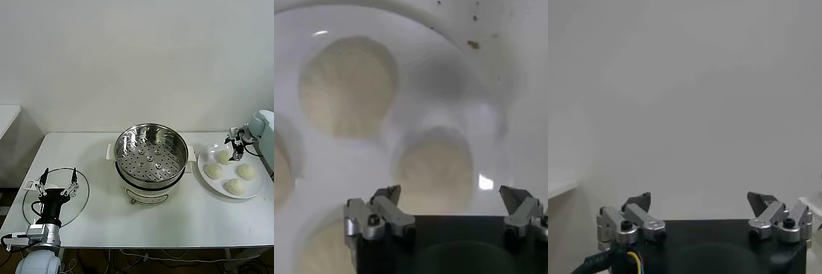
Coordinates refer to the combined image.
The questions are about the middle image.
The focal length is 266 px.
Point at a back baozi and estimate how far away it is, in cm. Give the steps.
Pixel: (436, 168)
Edges: (395, 177), (472, 177)
Span in pixels = 472 - 395 = 77 px
True span ~ 8.4 cm
Depth = focal length * true span / span in pixels = 266 * 8.4 / 77 = 29.0 cm
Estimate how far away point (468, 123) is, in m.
0.283
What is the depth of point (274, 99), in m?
0.224
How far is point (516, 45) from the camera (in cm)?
30.5
